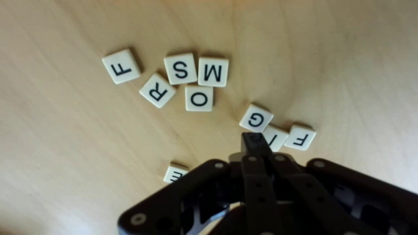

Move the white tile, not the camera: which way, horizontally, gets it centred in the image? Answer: right
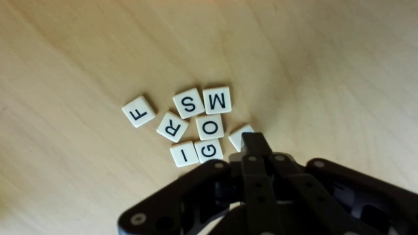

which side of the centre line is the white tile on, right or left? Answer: left
